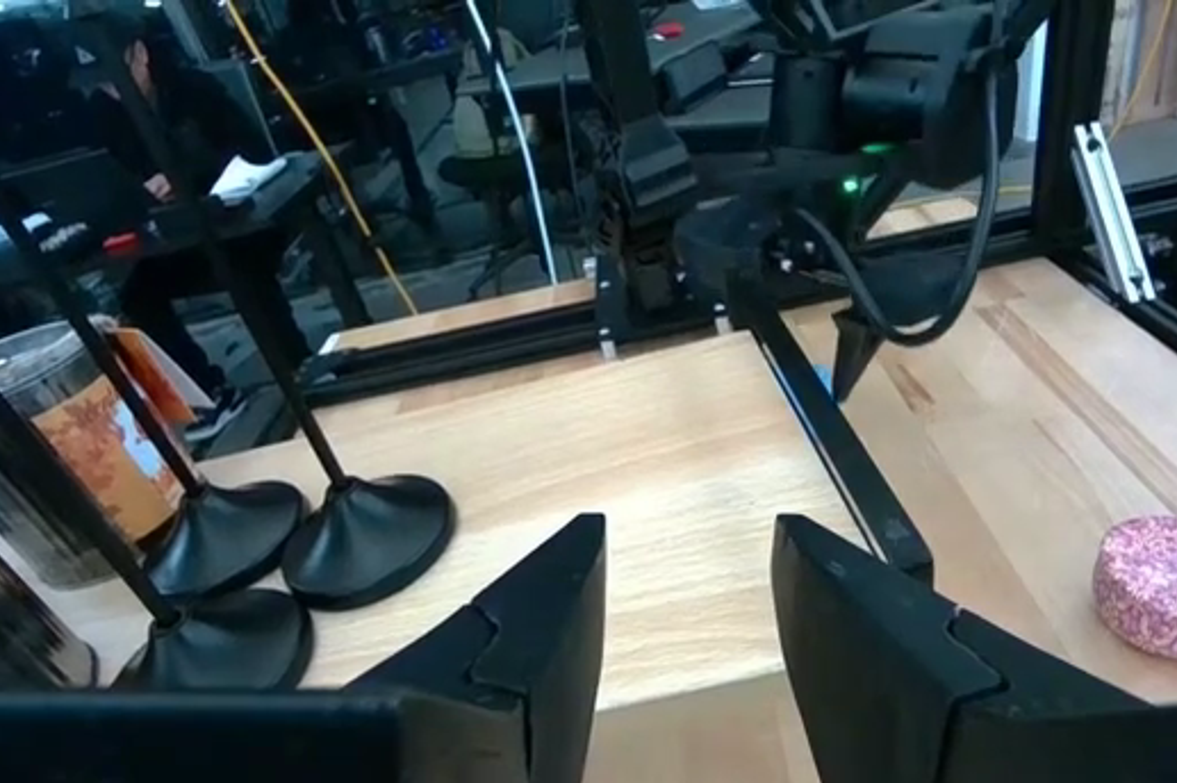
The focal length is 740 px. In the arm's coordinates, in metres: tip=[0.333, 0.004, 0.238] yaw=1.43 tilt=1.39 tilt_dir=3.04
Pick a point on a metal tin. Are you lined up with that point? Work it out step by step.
Metal tin: pixel (17, 649)
Spot straight below the gripper: below the picture
Error right in the picture ~ -0.222 m
Error up in the picture ~ 0.079 m
Picture right, in the arm's axes = (cos(yaw), sin(yaw)) = (cos(1.43), sin(1.43)) = (0.140, 0.990)
Picture up, in the arm's axes = (-sin(yaw), cos(yaw)) = (-0.990, 0.140)
Move = error right * picture right + error up * picture up = -0.222 * (0.140, 0.990) + 0.079 * (-0.990, 0.140) = (-0.109, -0.209) m
Goal = tip + move = (0.333, 0.004) + (-0.109, -0.209) = (0.224, -0.205) m
Distance to move = sqrt((-0.109)**2 + (-0.209)**2) = 0.236 m
Lined up (within 0.02 m)? 0.236 >= 0.02, so no
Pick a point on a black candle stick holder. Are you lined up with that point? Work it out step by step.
Black candle stick holder: pixel (372, 538)
Spot straight below the gripper: below the picture
Error right in the picture ~ -0.122 m
Error up in the picture ~ 0.128 m
Picture right, in the arm's axes = (cos(yaw), sin(yaw)) = (cos(1.43), sin(1.43)) = (0.140, 0.990)
Picture up, in the arm's axes = (-sin(yaw), cos(yaw)) = (-0.990, 0.140)
Move = error right * picture right + error up * picture up = -0.122 * (0.140, 0.990) + 0.128 * (-0.990, 0.140) = (-0.144, -0.103) m
Goal = tip + move = (0.333, 0.004) + (-0.144, -0.103) = (0.189, -0.099) m
Distance to move = sqrt((-0.144)**2 + (-0.103)**2) = 0.177 m
Lined up (within 0.02 m)? 0.177 >= 0.02, so no
